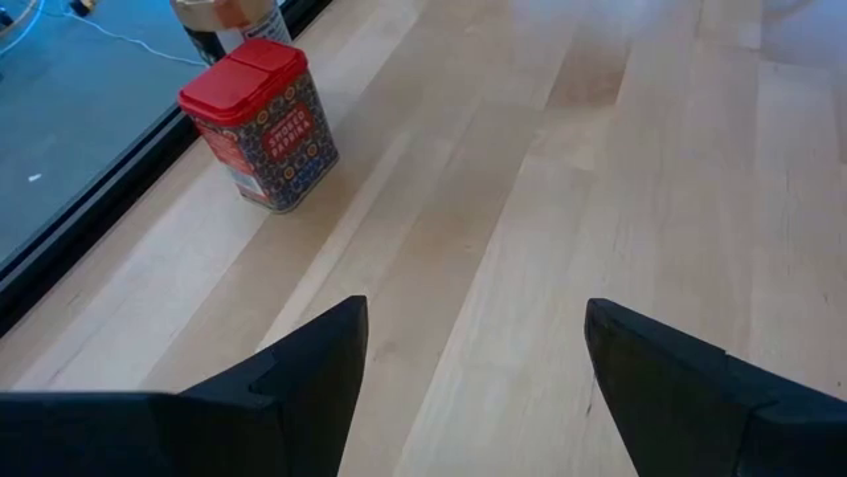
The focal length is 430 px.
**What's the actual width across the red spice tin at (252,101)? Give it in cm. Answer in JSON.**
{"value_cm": 7.1}

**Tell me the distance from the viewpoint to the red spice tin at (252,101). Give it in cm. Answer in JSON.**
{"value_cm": 22.3}

